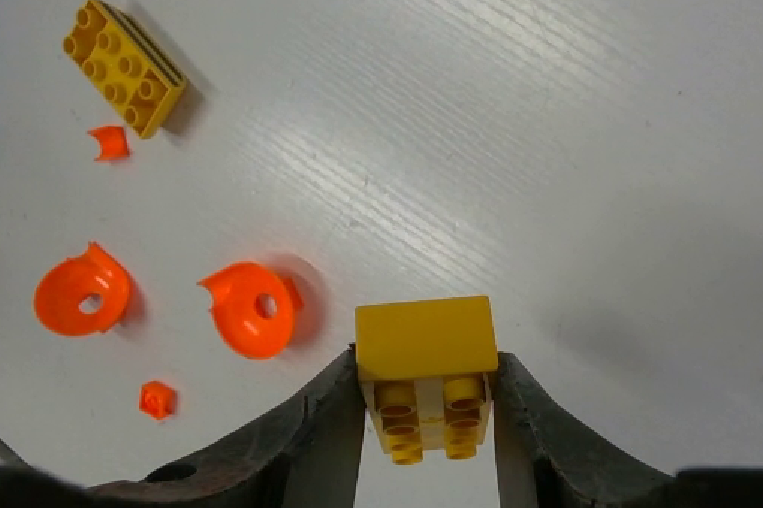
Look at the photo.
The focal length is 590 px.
- Quick one: is the yellow-orange brick located at <124, 66> under 5 centimetres wide?
A. No
B. Yes
- B. Yes
- What's the physical length of the yellow-orange brick located at <124, 66>?
A. 2.8 centimetres
B. 6.2 centimetres
- B. 6.2 centimetres
- Camera-wise, the orange rounds or the yellow brick located at <425, 362>, which is closer?
A. the yellow brick
B. the orange rounds
- A. the yellow brick
- Find the distance between the orange rounds located at <81, 295> and the yellow-orange brick located at <124, 66>.
A. 25.3 centimetres
B. 13.2 centimetres
- B. 13.2 centimetres
